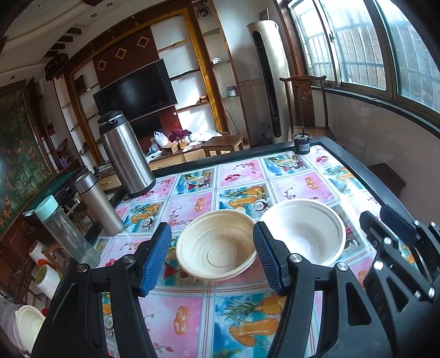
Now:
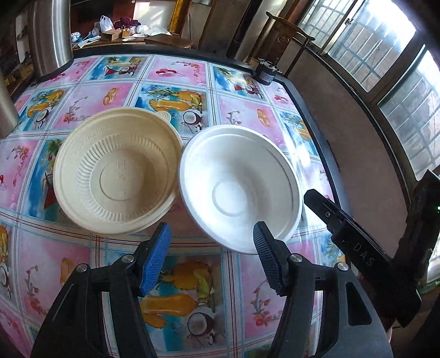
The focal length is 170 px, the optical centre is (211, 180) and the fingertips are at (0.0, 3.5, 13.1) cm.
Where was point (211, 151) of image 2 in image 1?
[277, 222]
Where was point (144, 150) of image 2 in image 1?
[233, 235]
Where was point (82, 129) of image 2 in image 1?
[188, 229]
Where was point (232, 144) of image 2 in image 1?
[289, 214]
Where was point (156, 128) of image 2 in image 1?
[238, 219]
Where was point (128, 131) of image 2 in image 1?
[220, 225]
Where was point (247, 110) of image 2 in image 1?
[297, 183]
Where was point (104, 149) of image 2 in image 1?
[206, 239]
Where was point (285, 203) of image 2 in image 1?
[335, 240]
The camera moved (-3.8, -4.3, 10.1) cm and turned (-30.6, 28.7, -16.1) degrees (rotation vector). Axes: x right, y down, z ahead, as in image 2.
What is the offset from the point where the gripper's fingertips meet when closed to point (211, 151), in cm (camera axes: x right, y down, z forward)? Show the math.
Same point in image 1: (277, 222)
Lens distortion: too large to triangulate
Depth by eye ≈ 19.1 cm
Right of the camera = (x - centre x) · depth / focal length = (211 - 211) · 19.1 / 170 = 0.0 cm
Down from the camera = (y - centre y) · depth / focal length = (151 - 180) · 19.1 / 170 = -3.3 cm
From the fingertips = (right, down, depth) - fingertips = (0.0, -3.3, 19.1) - (0.0, 3.5, 13.1) = (0.0, -6.8, 6.0) cm
Between the fingers? no
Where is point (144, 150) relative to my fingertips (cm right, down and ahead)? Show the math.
Same point in image 1: (233, 235)
Lens distortion: too large to triangulate
Depth by eye ≈ 19.9 cm
Right of the camera ≈ -8.4 cm
Down from the camera ≈ -3.7 cm
From the fingertips = (right, down, depth) - fingertips = (-8.4, -3.7, 19.9) - (0.0, 3.5, 13.1) = (-8.4, -7.2, 6.8) cm
Between the fingers? no
